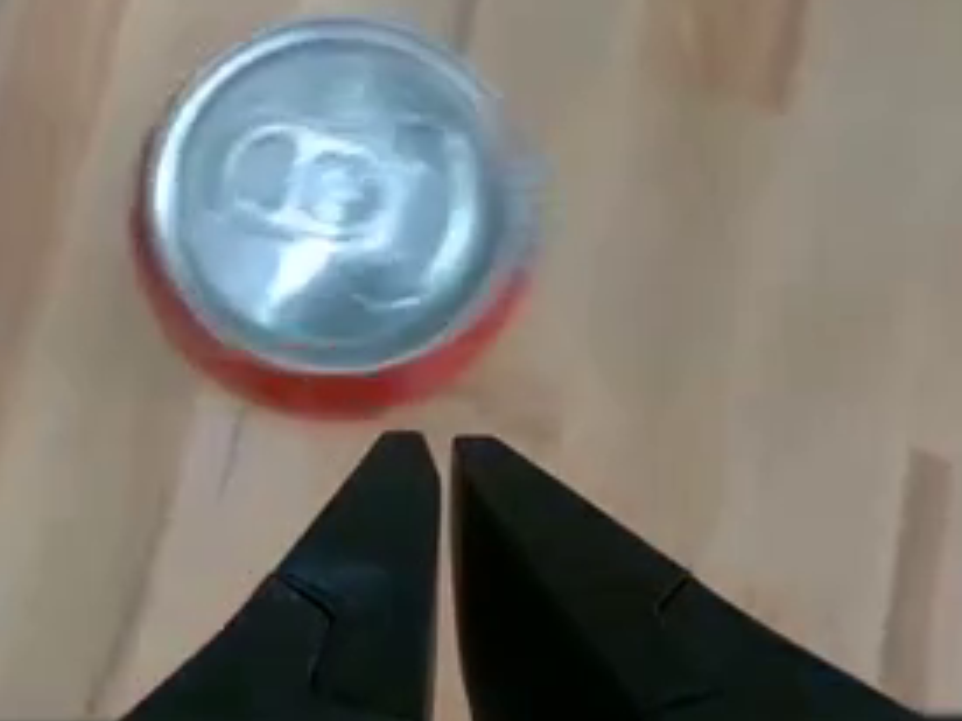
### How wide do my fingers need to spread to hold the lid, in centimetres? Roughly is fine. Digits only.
5

